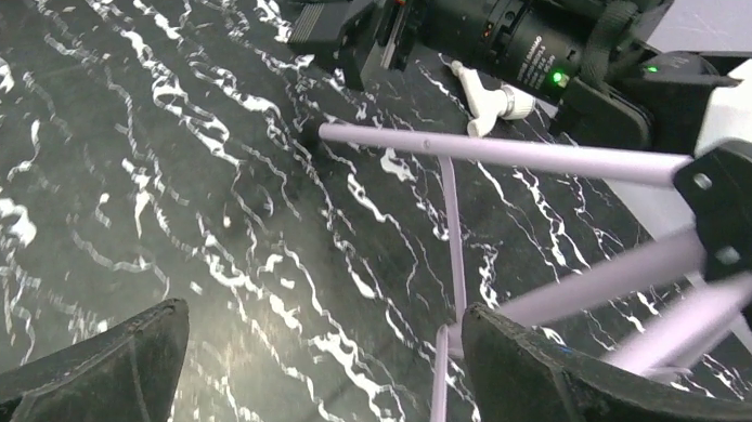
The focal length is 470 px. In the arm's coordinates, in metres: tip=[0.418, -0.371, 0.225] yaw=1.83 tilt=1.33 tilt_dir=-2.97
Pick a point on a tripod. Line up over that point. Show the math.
Tripod: pixel (682, 335)
Going straight down, the gripper lands at: (229, 398)
Gap right in the picture ≈ 0.128 m
Gap up in the picture ≈ -0.003 m
Picture right, in the arm's axes = (cos(yaw), sin(yaw)) = (cos(1.83), sin(1.83)) = (-0.256, 0.967)
Picture up, in the arm's axes = (-sin(yaw), cos(yaw)) = (-0.967, -0.256)
Move = gap right · picture right + gap up · picture up = 0.128 · (-0.256, 0.967) + (-0.003) · (-0.967, -0.256) = (-0.030, 0.125) m
Target = tip + move = (0.418, -0.371) + (-0.030, 0.125) = (0.388, -0.246) m
Distance to move = √((-0.030)² + 0.125²) = 0.129 m
Lined up to begin with (within 0.02 m)? 0.129 ≥ 0.02, so no
